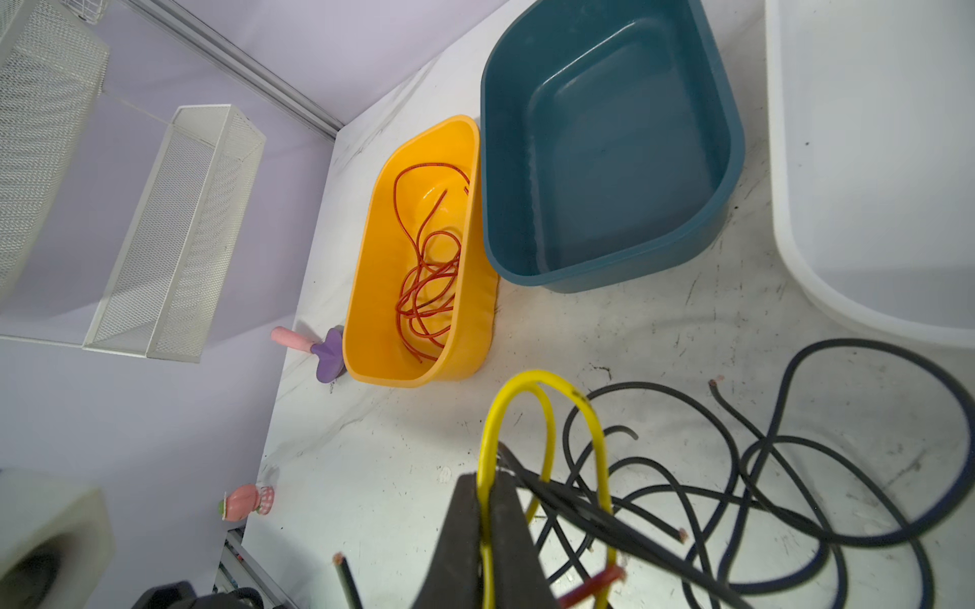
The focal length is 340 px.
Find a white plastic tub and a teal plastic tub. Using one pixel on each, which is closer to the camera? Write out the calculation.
White plastic tub: pixel (871, 64), depth ≈ 19.4 cm
Teal plastic tub: pixel (614, 138), depth ≈ 28.6 cm
Depths: 19.4 < 28.6
Closer: white plastic tub
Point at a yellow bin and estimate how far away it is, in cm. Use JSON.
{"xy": [381, 362], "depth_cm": 36.4}
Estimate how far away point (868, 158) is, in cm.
18.5
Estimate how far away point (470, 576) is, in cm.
6.2
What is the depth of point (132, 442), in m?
0.475
